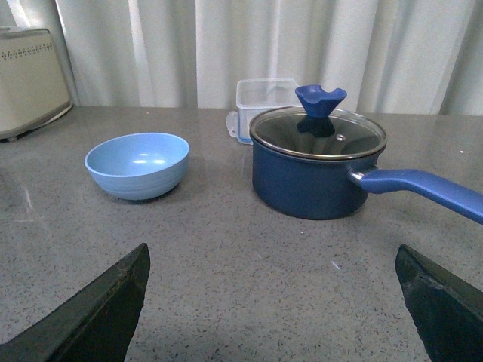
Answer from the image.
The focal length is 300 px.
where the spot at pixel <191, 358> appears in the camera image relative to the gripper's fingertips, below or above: below
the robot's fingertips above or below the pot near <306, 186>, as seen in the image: below
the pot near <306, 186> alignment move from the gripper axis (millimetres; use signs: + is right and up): 63, -101
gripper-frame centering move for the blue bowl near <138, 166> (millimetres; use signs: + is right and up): -165, -133
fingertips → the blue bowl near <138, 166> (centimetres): 39
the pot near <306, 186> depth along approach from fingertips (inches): 9
